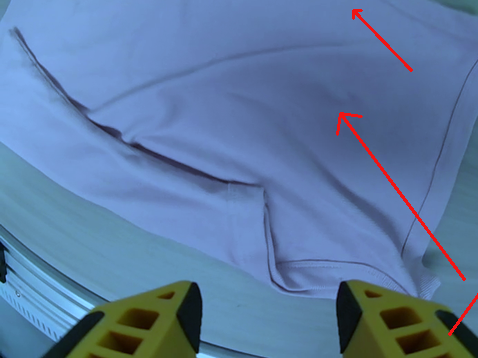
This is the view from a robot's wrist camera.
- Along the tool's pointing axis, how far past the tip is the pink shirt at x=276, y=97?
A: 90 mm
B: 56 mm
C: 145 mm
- C
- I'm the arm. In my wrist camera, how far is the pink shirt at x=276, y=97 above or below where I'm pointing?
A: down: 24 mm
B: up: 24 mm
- B
